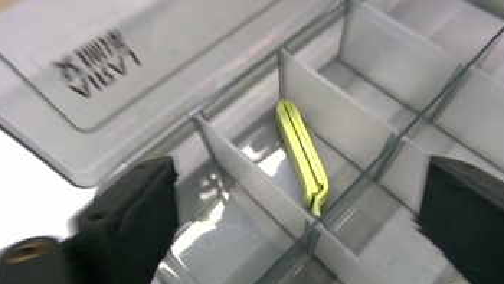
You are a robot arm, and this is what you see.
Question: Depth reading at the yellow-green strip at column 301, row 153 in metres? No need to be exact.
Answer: 0.15

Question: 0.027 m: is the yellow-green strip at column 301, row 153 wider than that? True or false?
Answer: False

